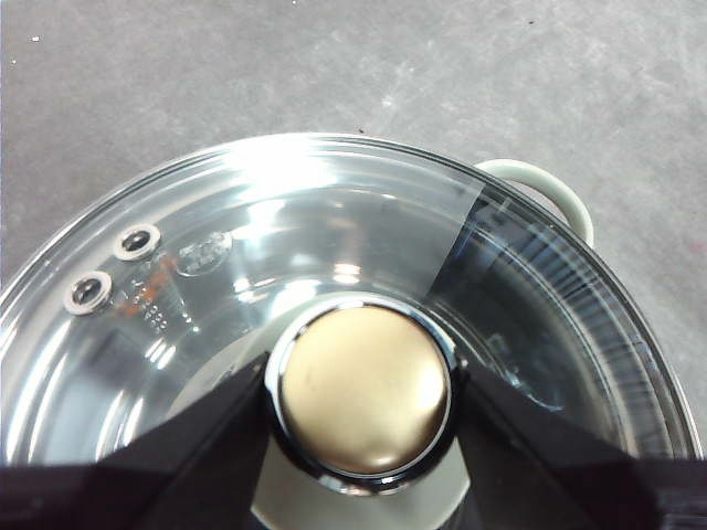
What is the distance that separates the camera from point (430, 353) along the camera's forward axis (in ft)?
0.373

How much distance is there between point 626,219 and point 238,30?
35.4 centimetres

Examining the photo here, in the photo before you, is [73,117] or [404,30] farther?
[404,30]

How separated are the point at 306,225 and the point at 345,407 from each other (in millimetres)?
127

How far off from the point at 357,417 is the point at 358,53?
1.294 ft

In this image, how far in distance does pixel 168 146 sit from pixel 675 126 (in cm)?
42.1

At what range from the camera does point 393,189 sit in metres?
0.221

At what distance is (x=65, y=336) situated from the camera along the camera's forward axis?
0.590 ft

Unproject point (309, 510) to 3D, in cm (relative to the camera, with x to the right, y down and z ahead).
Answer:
(-1.2, 5.8, 12.0)

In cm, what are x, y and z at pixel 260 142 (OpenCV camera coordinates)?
(-4.3, -5.2, 21.3)

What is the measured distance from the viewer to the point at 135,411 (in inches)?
8.11

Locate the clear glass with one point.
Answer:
[331, 222]

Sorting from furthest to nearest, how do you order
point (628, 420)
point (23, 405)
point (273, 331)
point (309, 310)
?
point (628, 420) → point (23, 405) → point (273, 331) → point (309, 310)

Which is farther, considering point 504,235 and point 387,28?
point 387,28

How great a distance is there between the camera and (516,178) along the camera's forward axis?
244 millimetres

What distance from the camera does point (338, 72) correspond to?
16.65 inches

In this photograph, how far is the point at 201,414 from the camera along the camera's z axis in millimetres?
95

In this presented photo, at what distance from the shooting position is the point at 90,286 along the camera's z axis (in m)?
0.185
